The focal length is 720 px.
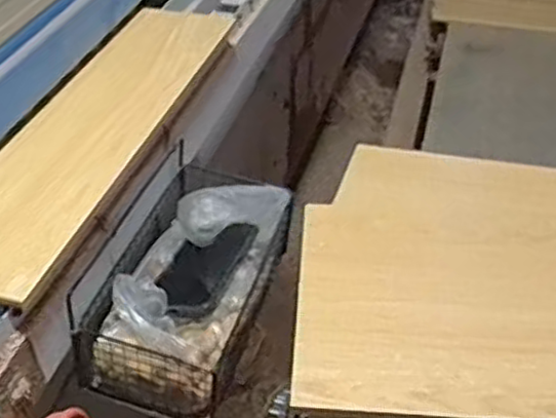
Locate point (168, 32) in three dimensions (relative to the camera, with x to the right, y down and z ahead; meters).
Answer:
(-0.131, -0.210, 0.867)

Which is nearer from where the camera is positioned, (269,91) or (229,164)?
(229,164)

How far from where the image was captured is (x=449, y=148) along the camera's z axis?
3.975 ft

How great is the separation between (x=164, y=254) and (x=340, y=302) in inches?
9.91

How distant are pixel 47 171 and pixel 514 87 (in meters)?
0.873

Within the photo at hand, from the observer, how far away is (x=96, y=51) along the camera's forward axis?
83.1cm

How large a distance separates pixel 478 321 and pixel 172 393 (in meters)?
0.272

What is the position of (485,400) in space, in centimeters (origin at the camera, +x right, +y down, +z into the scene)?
(13.9, 12.9, 48.9)

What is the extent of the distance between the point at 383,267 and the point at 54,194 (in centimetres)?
28.9

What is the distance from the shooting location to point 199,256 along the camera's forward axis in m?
0.783

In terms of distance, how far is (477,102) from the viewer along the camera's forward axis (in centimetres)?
119.1

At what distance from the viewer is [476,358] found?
523 mm

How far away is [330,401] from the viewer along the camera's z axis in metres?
0.487

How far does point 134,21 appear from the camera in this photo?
2.902 ft

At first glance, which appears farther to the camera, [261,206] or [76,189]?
[261,206]

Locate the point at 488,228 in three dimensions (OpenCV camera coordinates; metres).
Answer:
(0.189, 0.018, 0.659)

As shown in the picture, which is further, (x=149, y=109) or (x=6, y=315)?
(x=149, y=109)

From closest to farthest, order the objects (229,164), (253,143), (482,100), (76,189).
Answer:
1. (76,189)
2. (482,100)
3. (229,164)
4. (253,143)

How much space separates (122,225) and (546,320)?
0.375m

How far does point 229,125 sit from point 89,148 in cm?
66.7

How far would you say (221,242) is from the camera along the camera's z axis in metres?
0.785

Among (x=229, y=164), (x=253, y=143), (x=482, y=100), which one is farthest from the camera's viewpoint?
(x=253, y=143)

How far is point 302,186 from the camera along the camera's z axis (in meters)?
2.024
